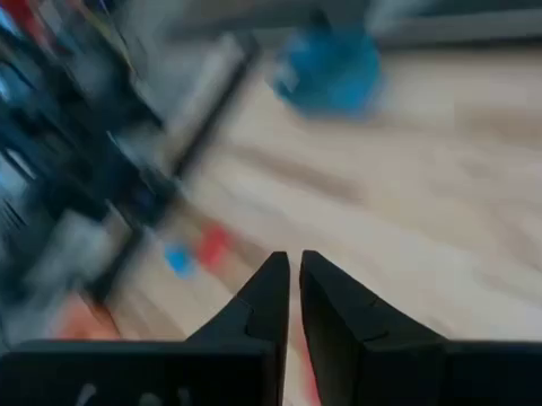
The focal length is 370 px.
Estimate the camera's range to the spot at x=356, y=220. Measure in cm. 45.6 cm.
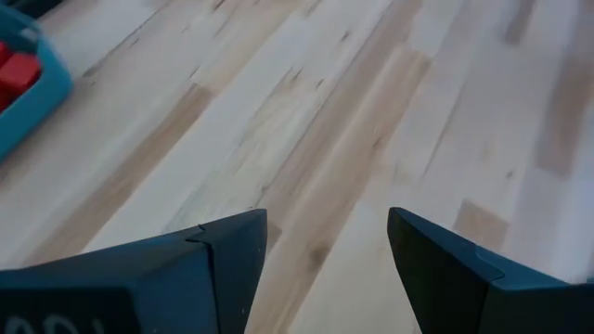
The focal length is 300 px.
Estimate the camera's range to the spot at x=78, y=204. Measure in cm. 25.7 cm.
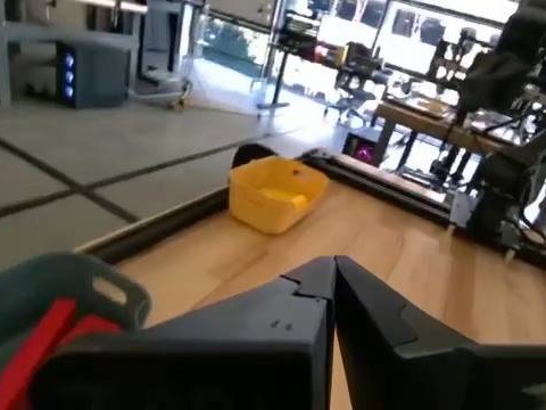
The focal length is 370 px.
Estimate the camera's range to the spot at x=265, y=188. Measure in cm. 60.1 cm.
